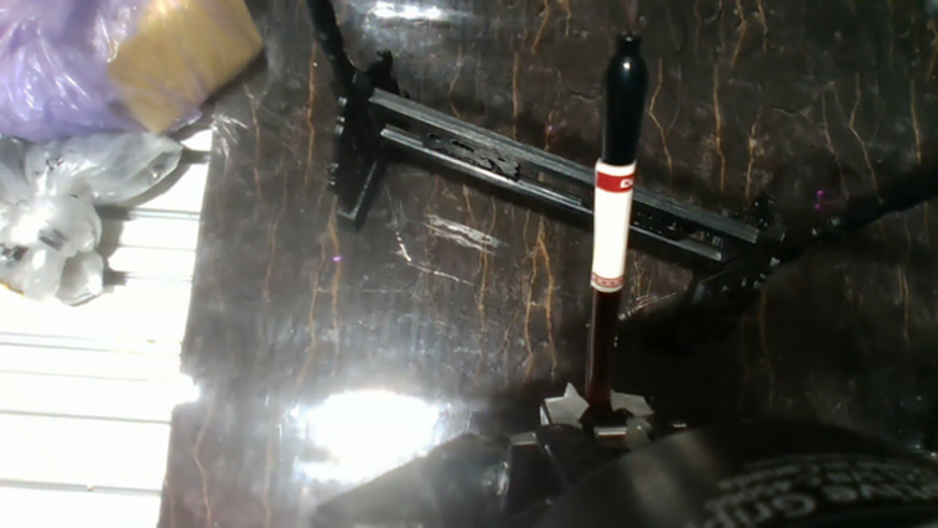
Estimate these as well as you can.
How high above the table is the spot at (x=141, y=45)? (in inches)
It's 3.5 inches up.
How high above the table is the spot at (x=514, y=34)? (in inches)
Its height is 0.0 inches.
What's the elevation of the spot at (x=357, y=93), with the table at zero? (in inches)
Its height is 5.0 inches.
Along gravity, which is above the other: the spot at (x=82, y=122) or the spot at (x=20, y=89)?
It's the spot at (x=20, y=89).
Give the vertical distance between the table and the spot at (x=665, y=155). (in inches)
Its height is 0.0 inches.
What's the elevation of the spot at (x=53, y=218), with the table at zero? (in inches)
Its height is 2.2 inches.
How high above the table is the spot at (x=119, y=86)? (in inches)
It's 3.1 inches up.
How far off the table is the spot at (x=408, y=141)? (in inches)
Its height is 3.1 inches.
